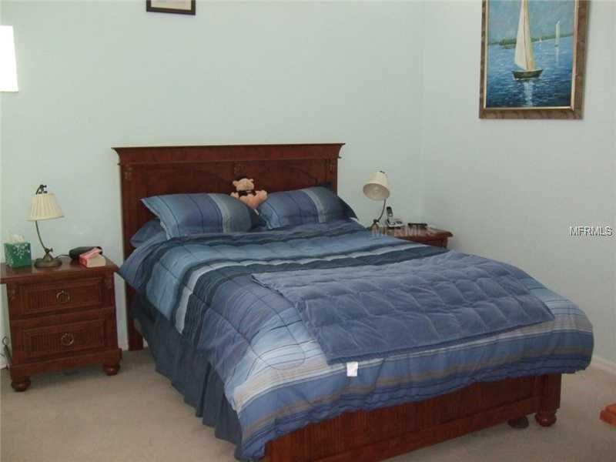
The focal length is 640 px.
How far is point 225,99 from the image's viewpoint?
4.12 meters

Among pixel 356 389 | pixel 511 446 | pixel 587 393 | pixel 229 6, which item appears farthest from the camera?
pixel 229 6

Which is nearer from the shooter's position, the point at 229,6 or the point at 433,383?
the point at 433,383

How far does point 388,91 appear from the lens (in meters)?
4.71

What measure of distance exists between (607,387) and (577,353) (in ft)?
2.52

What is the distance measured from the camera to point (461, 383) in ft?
8.29

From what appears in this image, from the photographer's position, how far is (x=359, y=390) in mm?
2309

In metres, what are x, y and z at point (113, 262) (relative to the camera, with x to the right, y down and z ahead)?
(-1.18, 0.19, 3.90)

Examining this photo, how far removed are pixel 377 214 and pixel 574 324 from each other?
85.5 inches

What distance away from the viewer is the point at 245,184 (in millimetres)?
4082

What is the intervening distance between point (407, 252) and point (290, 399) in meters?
1.38

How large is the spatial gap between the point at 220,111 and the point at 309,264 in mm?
1490

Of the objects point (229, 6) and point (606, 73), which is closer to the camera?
point (606, 73)

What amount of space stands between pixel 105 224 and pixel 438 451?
230 centimetres

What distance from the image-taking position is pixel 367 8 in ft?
14.9

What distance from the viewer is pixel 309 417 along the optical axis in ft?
7.35

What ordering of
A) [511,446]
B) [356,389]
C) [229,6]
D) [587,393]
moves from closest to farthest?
[356,389]
[511,446]
[587,393]
[229,6]

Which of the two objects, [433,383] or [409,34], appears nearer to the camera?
[433,383]

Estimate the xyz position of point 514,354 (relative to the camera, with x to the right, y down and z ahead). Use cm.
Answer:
(84, 50, 263)

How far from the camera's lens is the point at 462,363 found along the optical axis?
2.51 metres

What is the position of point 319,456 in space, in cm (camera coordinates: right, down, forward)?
(4, 83, 238)

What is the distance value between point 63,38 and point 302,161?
166 cm

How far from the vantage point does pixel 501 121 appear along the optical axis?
416 cm
